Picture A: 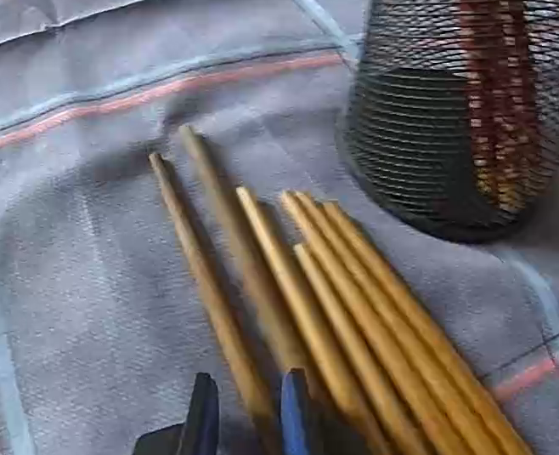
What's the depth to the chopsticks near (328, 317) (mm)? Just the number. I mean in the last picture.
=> 146
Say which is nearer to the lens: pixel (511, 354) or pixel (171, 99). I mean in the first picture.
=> pixel (511, 354)
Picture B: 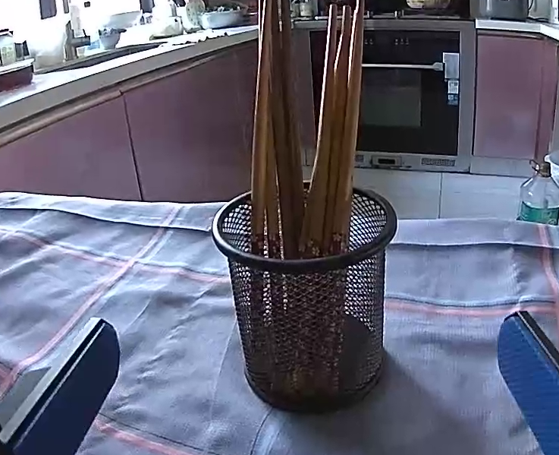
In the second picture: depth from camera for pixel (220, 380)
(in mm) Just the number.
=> 265
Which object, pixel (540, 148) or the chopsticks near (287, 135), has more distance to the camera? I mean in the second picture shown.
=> pixel (540, 148)
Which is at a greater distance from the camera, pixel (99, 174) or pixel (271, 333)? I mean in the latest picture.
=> pixel (99, 174)
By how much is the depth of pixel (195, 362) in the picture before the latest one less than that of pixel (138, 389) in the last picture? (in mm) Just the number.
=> 125
